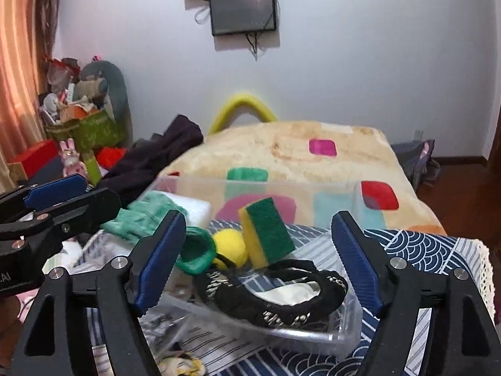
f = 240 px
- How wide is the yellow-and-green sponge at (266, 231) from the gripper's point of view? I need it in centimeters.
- approximately 4.5 centimeters
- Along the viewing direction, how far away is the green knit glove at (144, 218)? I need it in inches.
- approximately 8.0 inches
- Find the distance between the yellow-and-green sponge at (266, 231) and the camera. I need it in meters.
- approximately 0.229 meters
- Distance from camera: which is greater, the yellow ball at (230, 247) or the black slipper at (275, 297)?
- the yellow ball
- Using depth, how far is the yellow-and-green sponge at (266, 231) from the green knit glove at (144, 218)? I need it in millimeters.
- approximately 119 millimeters
